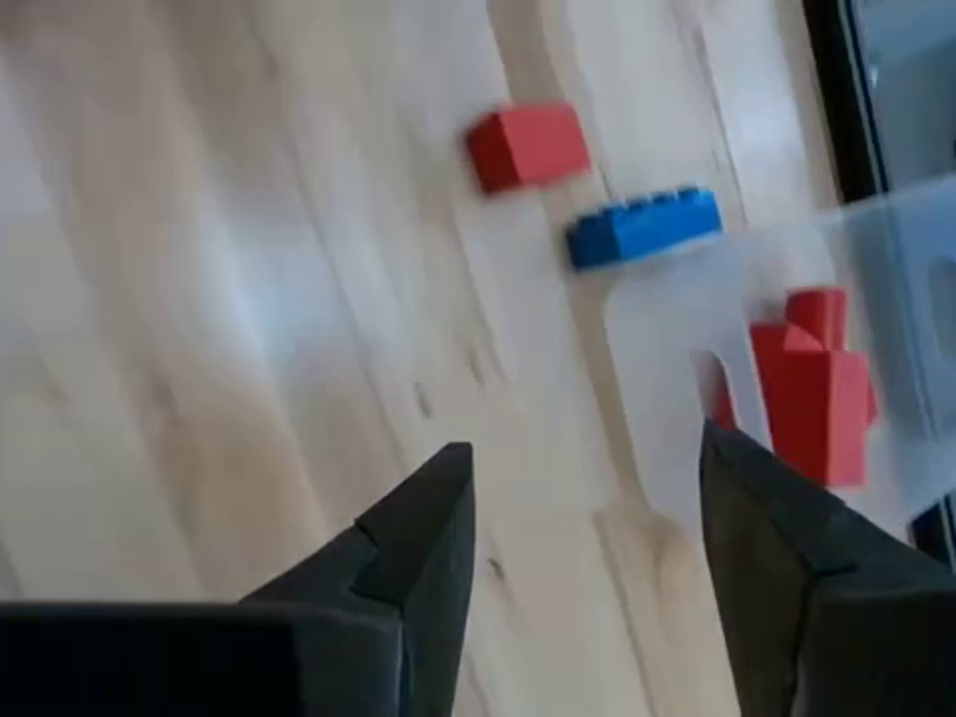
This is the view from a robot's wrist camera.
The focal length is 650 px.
### Is a left pan the correct fix for the blue block seen at (648, 226) being off-centre?
no

### Relative to the blue block seen at (648, 226), is the camera's pointing error a rightward one?
no

